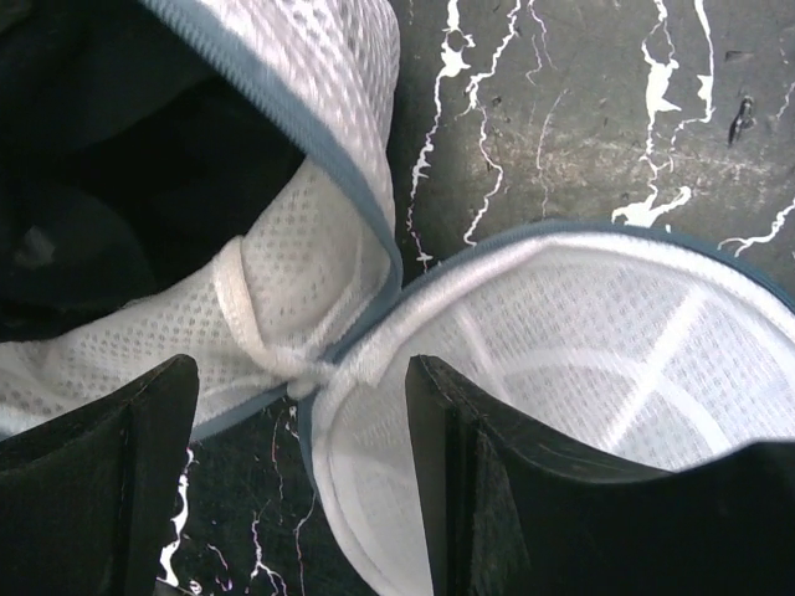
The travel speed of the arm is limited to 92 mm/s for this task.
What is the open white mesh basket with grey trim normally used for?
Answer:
Holding items, such as laundry
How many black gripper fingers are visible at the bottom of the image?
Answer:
Two black gripper fingers are visible.
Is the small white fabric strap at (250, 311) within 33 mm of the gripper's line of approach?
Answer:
Yes.
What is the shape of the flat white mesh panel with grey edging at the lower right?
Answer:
Round, with a curved edge
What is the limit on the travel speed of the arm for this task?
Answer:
The travel speed of the arm is limited to 92 mm/s.
